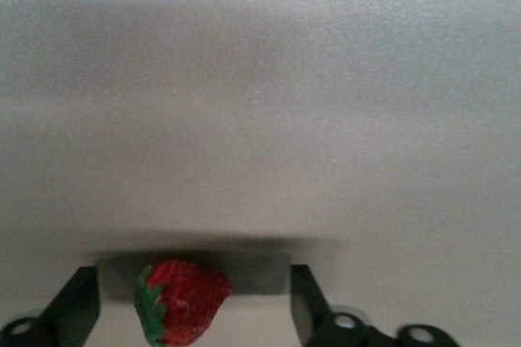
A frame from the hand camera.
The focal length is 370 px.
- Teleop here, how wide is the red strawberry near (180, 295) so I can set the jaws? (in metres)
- approx. 0.032 m
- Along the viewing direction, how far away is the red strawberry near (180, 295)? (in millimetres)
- approx. 131 mm
